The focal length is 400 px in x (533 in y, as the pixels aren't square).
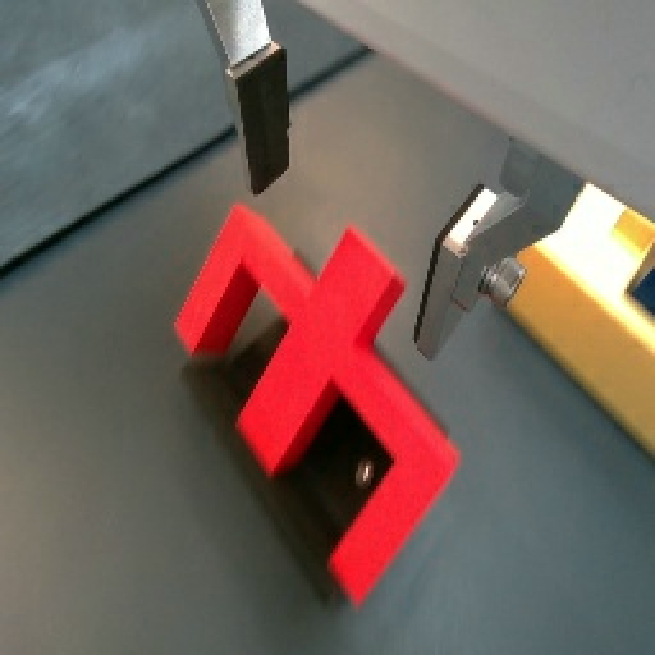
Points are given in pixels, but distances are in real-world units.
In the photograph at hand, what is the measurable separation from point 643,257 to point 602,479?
115 millimetres

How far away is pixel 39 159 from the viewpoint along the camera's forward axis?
0.922 ft

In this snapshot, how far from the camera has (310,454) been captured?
23.7 cm

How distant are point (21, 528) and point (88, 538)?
0.120ft

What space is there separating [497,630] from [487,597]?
12mm

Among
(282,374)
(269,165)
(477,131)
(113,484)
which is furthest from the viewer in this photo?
(477,131)

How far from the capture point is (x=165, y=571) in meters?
0.212

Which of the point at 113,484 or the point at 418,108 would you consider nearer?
the point at 113,484

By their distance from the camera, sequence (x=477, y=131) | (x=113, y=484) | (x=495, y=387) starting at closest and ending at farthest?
(x=113, y=484) → (x=495, y=387) → (x=477, y=131)

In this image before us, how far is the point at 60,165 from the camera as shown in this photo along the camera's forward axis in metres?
0.287

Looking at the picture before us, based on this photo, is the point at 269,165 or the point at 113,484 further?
the point at 113,484

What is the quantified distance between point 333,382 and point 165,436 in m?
0.113

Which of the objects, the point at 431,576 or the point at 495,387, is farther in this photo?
the point at 495,387

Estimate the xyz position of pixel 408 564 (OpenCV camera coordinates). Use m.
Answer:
(0.049, 0.100, 0.222)

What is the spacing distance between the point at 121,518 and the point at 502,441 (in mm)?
233

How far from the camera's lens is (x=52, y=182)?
11.23 inches

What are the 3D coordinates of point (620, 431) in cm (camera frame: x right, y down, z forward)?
(20.1, 5.2, 26.5)

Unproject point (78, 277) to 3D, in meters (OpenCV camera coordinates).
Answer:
(-0.174, -0.027, 0.284)

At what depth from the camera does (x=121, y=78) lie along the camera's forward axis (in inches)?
11.96

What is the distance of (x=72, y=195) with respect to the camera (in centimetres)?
29.2

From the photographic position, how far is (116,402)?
249 mm

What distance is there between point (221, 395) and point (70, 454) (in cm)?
9.6

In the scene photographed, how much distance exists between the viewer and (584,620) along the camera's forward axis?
217 millimetres
